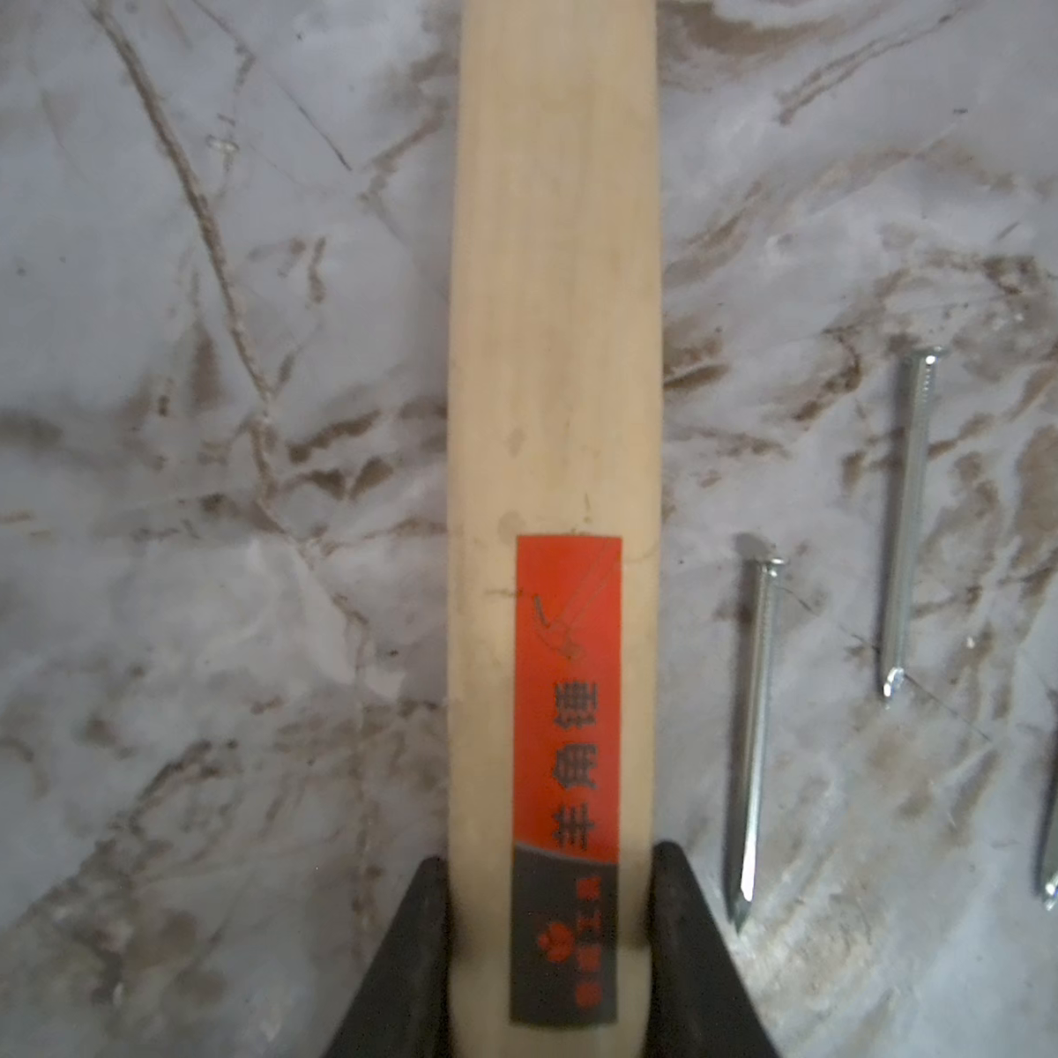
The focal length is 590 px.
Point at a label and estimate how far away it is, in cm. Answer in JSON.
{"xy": [562, 972], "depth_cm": 7.5}
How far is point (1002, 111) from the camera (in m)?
0.117
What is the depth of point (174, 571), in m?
0.098
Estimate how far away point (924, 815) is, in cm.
10.6
